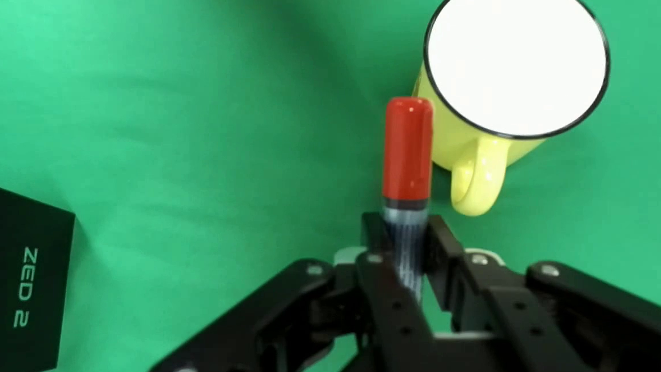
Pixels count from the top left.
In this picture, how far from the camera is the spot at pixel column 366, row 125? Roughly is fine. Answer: Somewhere near 306 millimetres.
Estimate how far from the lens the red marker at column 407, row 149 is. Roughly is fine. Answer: Its depth is about 156 millimetres.
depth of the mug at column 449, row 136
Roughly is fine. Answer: Close to 235 millimetres.
